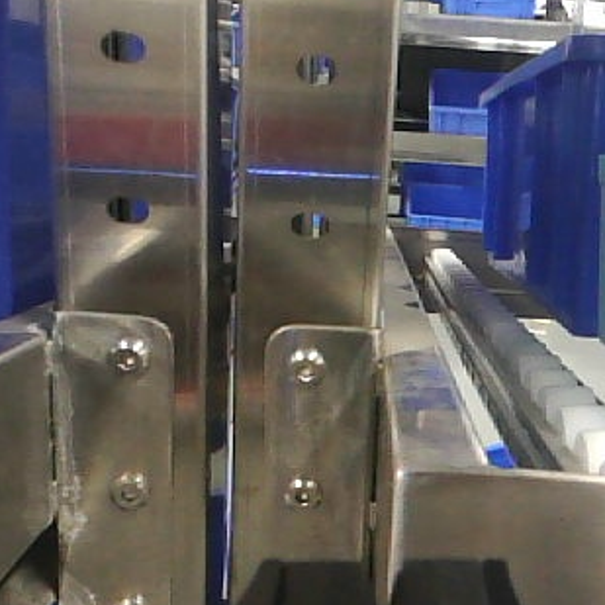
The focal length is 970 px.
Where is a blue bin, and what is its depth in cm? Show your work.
Pixel: (555, 106)
Edge pixels: (531, 290), (555, 47)
Size in the image = √((555 - 531)² + (290 - 47)²) = 244 px
Real size ≈ 16.8 cm
Distance = focal length × real size / size in the image = 970 × 16.8 / 244 = 66.8 cm
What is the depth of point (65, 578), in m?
0.350
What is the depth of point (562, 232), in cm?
60.3
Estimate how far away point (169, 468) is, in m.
0.330
